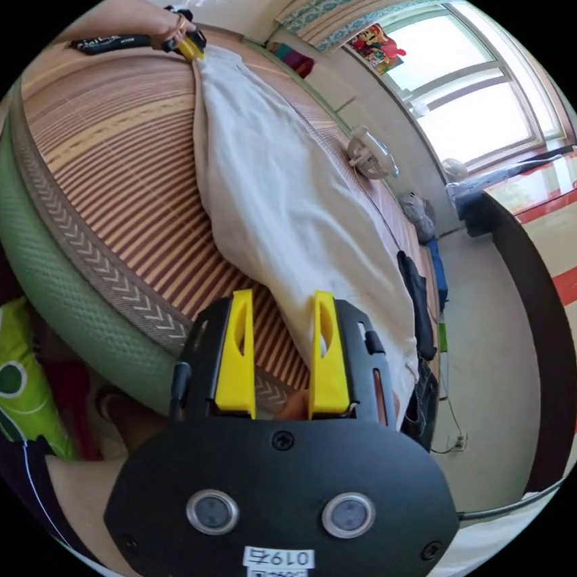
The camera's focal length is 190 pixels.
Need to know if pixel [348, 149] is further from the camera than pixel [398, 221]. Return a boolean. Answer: false
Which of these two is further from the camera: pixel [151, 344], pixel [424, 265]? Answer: I'd go with pixel [424, 265].
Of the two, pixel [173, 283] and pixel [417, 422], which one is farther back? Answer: Pixel [417, 422] sits farther back.
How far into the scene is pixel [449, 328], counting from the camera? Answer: The depth is 116.5 cm.
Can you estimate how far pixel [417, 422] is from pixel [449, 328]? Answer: That's roughly 121.0 cm.
